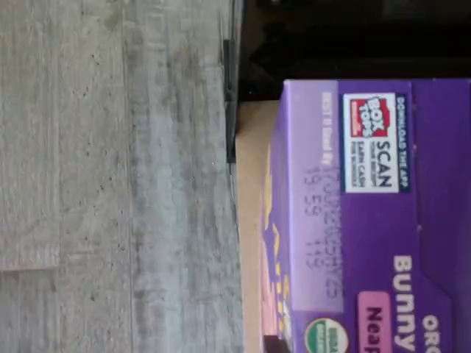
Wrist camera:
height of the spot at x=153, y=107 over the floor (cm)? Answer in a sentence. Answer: Measured up from the floor, the spot at x=153, y=107 is at 0.0 cm.
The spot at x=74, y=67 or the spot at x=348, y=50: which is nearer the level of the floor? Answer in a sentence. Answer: Of the spot at x=74, y=67 and the spot at x=348, y=50, the spot at x=74, y=67 is lower.
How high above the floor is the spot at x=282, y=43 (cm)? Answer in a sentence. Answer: Measured up from the floor, the spot at x=282, y=43 is at 15.4 cm.
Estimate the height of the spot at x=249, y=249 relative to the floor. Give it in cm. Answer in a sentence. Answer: Relative to the floor, the height of the spot at x=249, y=249 is 7.2 cm.
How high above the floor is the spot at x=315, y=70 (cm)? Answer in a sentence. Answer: The spot at x=315, y=70 is 12.5 cm above the floor.
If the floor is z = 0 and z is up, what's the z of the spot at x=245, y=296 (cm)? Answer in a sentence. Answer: The spot at x=245, y=296 is 7.0 cm above the floor.
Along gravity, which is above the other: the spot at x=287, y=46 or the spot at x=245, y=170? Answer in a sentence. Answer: The one that's higher is the spot at x=287, y=46.
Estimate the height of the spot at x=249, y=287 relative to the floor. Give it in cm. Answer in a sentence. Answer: Measured up from the floor, the spot at x=249, y=287 is at 7.1 cm.
